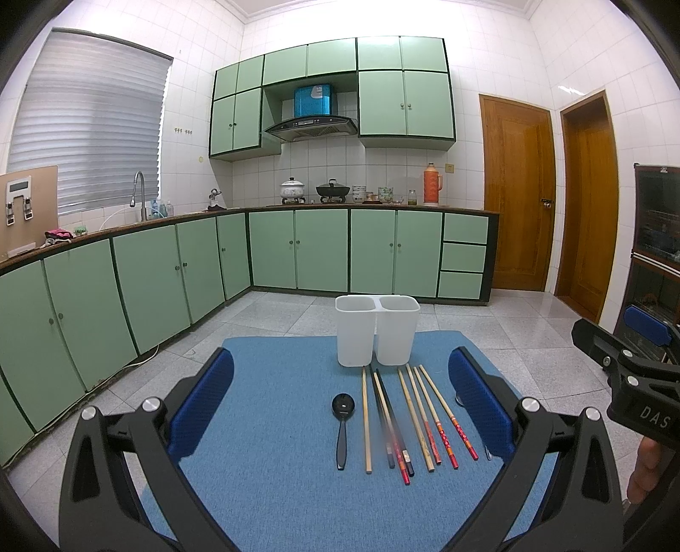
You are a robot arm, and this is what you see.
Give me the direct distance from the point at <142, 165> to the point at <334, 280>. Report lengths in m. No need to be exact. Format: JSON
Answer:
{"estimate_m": 1.90}
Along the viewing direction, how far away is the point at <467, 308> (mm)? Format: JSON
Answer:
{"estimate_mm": 1933}
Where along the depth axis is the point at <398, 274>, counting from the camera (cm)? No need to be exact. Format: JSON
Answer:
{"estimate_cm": 205}
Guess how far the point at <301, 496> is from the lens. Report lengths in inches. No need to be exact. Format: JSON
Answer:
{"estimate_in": 8}
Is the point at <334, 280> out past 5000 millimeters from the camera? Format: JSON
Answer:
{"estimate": false}
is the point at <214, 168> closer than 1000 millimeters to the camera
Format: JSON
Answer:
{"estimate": false}
